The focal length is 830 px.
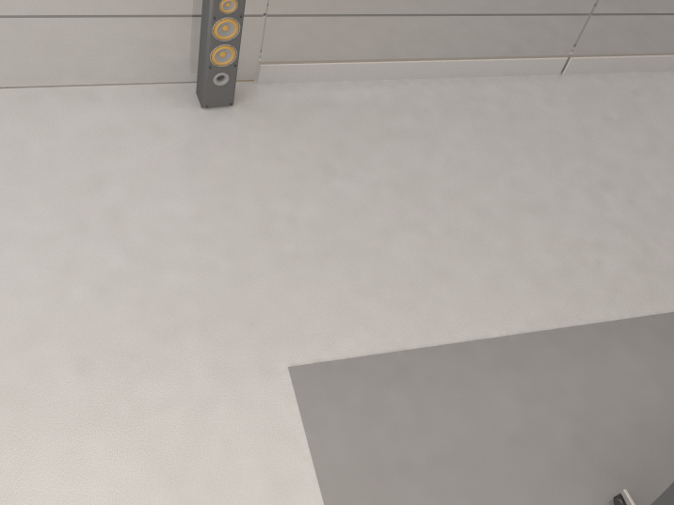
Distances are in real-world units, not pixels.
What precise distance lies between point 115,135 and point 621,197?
94.6 inches

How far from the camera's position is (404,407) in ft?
10.2

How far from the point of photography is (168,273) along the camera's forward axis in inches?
129

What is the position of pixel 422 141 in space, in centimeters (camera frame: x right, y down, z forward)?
(41, -54, 403)

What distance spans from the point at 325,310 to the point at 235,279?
0.38m

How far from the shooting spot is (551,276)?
3.65 metres

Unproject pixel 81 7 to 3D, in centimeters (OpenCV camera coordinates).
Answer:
(-106, -102, 351)

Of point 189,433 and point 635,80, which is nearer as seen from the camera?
point 189,433

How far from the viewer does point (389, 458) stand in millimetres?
2962

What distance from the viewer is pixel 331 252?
138 inches

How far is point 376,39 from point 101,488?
95.8 inches

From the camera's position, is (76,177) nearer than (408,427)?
No

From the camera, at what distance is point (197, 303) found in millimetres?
3221

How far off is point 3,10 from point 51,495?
1.96 m

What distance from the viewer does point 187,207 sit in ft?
11.5

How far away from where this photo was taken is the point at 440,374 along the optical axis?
322cm

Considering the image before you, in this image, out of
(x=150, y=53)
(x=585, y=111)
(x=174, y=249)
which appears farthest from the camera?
(x=585, y=111)

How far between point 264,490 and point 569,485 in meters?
1.12

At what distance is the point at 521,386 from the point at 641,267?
3.18 ft

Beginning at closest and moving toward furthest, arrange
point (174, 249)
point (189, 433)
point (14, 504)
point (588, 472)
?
point (14, 504), point (189, 433), point (588, 472), point (174, 249)

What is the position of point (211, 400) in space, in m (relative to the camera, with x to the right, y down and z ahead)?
(-0.45, 0.53, 2.98)

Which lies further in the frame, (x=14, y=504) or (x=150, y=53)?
(x=150, y=53)

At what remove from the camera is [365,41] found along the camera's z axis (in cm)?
404
